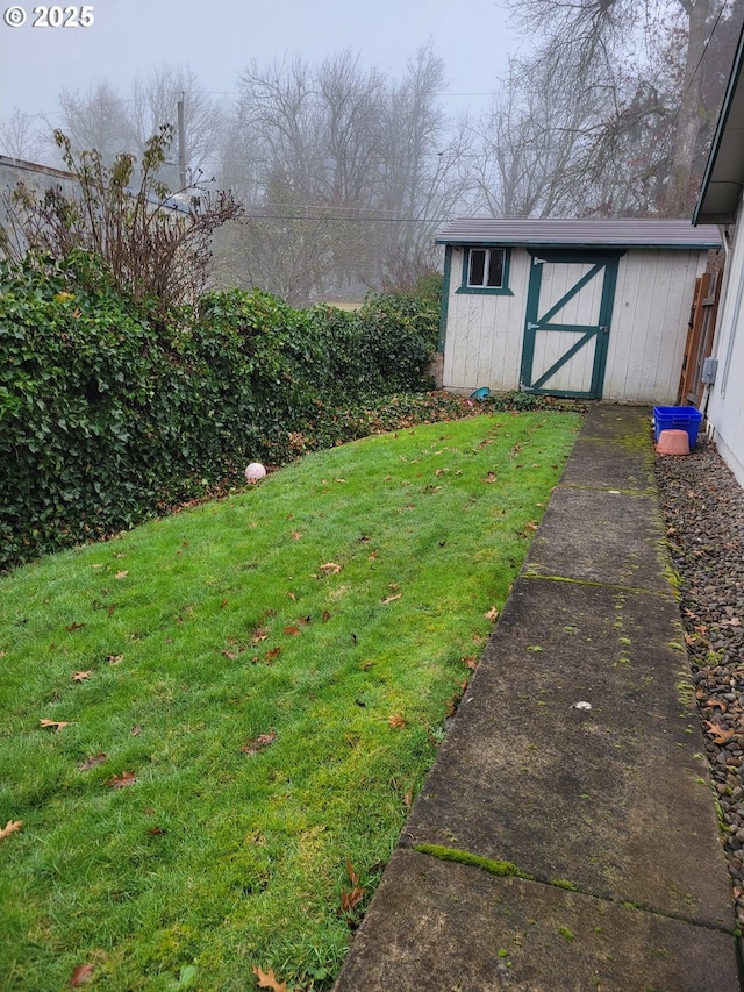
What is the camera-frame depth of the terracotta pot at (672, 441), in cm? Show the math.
Edge pixels: (655, 445), (689, 445)
Actual span parallel to the image plane ≈ 35.4 cm
Span in pixels = 689 - 655 = 34 px
Focal length ≈ 660 px
Distance = focal length · actual span / span in pixels = 660 · 35.4 / 34 = 687.2 cm
